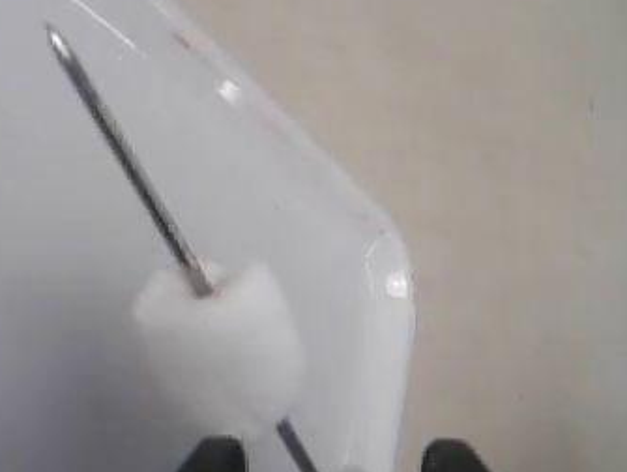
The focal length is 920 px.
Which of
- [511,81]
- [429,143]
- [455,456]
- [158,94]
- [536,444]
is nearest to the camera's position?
[455,456]

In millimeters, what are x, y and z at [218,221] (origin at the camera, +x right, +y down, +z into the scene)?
(-27, -4, 261)

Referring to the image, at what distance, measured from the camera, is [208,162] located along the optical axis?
0.262 m

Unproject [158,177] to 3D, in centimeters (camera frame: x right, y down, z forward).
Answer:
(-4.1, -1.6, 24.5)

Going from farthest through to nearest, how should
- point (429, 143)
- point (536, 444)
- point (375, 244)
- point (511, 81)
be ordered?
point (511, 81) → point (536, 444) → point (429, 143) → point (375, 244)

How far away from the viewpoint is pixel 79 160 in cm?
22.5

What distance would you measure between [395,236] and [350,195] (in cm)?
2.6

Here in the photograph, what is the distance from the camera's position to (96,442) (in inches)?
8.49

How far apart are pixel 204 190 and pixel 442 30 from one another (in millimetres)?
189

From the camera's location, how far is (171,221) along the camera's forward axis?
24.0 cm

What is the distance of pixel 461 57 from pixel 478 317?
11.9 centimetres

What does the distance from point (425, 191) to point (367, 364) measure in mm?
93

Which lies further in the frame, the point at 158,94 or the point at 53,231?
the point at 158,94

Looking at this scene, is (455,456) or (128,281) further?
(128,281)

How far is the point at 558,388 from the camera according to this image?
1.521 feet

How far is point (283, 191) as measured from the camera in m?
0.287

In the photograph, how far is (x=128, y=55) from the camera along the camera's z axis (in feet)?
0.798

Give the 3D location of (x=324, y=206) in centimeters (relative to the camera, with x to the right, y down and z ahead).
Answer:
(0.4, -1.0, 30.4)

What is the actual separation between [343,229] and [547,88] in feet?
0.794

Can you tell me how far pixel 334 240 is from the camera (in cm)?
30.5

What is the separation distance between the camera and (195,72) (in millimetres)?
263

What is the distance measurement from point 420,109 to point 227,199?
14.0cm

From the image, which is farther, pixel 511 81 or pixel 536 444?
pixel 511 81
